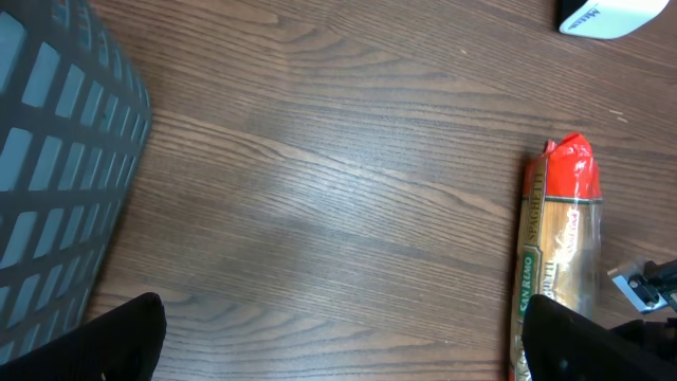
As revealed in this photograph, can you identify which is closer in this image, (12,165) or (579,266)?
(12,165)

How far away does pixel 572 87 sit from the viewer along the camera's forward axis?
0.398m

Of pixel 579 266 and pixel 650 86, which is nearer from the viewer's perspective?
pixel 579 266

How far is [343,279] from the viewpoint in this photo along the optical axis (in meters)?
0.350

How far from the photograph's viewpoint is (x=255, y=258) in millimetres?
335

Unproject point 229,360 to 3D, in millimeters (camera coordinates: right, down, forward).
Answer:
(-108, 163, 331)

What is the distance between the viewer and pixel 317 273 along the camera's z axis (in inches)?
13.60

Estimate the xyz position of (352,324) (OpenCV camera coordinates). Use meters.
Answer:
(0.013, 0.136, 0.351)

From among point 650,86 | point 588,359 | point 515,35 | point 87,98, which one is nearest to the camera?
point 588,359

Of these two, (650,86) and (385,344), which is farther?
(650,86)

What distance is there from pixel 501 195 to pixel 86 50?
1.245ft

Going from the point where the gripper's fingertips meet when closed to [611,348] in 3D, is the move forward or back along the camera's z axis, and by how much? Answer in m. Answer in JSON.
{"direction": "back", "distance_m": 0.030}

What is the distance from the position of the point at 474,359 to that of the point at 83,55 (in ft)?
1.392

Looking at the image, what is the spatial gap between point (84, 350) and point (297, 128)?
29.1 centimetres

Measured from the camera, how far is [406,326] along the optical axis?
0.361 meters

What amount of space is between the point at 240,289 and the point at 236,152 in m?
0.132

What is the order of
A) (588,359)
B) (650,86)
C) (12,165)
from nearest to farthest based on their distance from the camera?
(588,359), (12,165), (650,86)

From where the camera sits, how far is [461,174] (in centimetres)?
37.3

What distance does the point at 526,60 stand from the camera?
387mm

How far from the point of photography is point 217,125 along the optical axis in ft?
1.080

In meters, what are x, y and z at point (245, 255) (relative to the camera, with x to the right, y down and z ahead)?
(-0.092, 0.062, 0.334)

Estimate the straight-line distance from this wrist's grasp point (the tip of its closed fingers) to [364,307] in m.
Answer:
0.273

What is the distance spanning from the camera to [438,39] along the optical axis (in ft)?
1.210

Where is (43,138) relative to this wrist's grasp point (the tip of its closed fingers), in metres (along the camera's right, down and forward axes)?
(-0.133, -0.058, 0.058)

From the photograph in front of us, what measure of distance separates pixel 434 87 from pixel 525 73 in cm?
11.3

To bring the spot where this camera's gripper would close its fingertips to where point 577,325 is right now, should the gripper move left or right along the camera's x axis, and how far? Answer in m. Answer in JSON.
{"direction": "right", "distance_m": 0.052}

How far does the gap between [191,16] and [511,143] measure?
357 mm
